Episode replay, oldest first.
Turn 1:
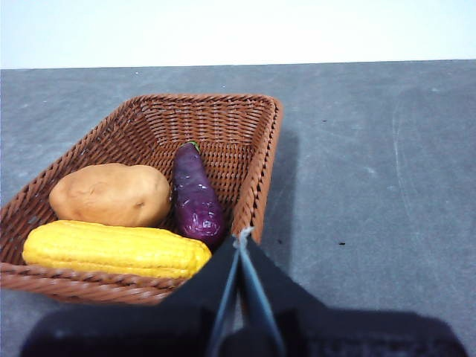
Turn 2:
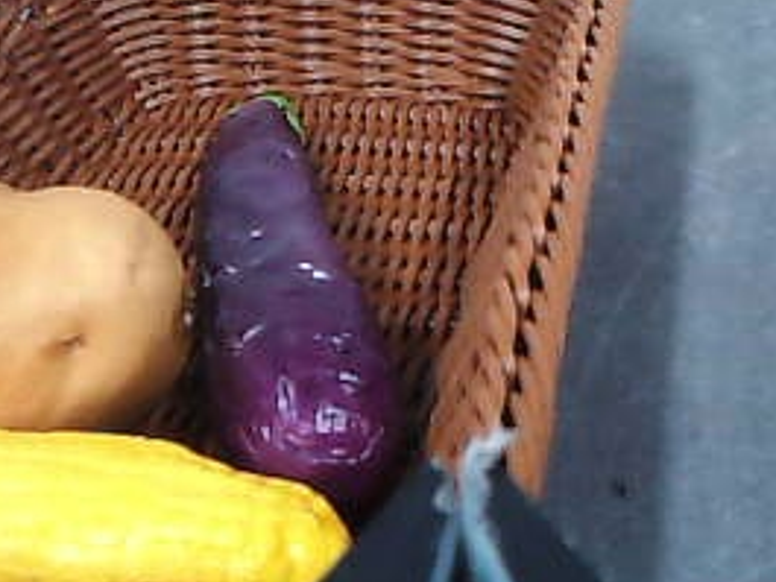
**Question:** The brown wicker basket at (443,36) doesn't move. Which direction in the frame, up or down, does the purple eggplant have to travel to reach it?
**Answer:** up

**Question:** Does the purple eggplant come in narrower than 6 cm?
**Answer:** yes

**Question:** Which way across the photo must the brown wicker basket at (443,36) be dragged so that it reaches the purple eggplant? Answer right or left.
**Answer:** left

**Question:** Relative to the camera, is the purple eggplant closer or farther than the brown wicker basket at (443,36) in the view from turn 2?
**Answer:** closer

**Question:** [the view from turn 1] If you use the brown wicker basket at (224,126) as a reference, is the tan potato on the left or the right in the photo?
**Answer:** left

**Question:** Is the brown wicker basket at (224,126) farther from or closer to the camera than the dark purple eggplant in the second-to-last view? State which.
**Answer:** farther

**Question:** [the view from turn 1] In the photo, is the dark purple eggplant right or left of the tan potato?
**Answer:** right

